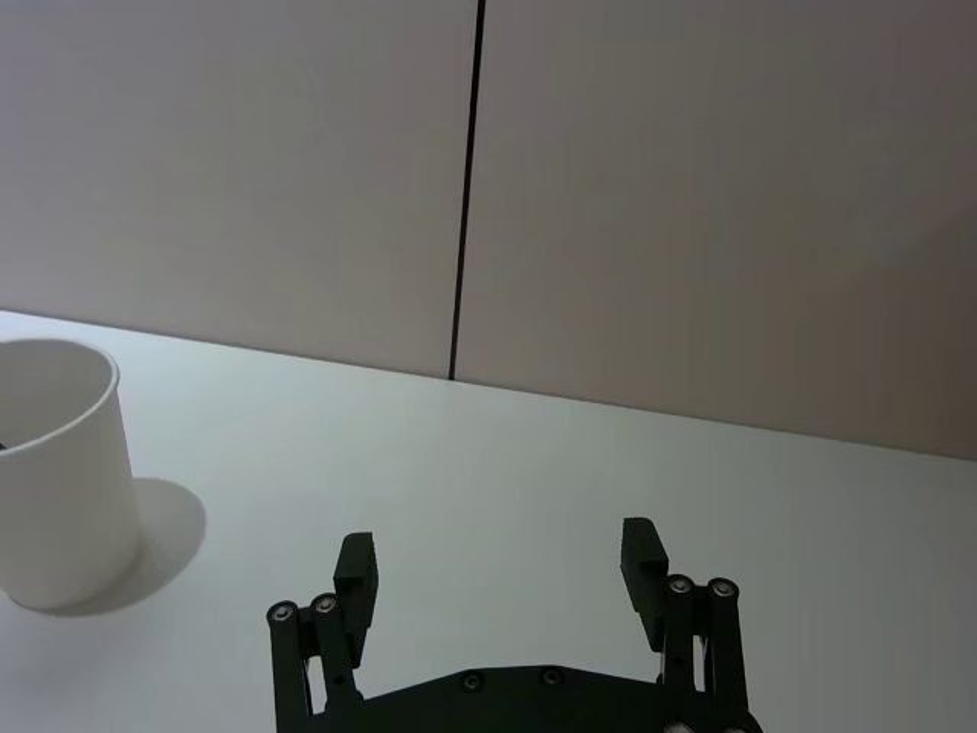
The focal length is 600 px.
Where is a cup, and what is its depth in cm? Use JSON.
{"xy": [55, 478], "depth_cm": 27.9}
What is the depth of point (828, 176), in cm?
37.7
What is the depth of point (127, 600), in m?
0.32
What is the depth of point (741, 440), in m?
0.47
